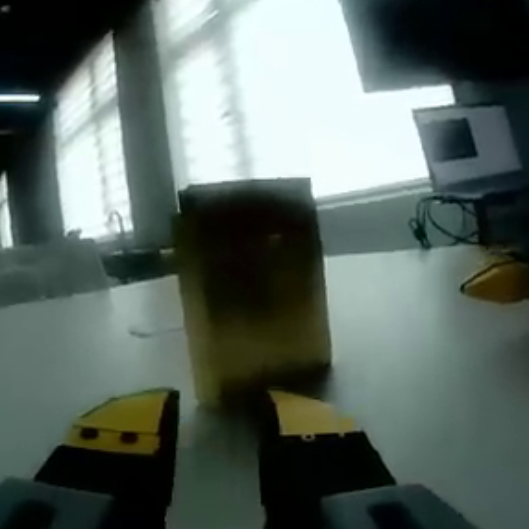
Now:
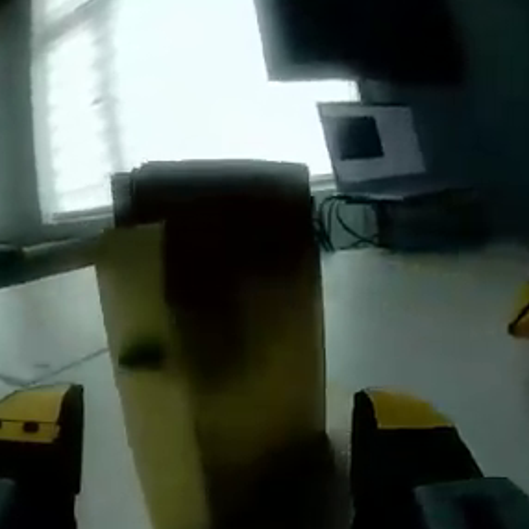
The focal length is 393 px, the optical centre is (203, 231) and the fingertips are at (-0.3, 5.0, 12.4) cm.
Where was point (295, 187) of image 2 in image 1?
[300, 200]
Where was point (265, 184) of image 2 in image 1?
[277, 198]
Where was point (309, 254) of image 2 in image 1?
[316, 258]
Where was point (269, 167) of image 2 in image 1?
[282, 184]
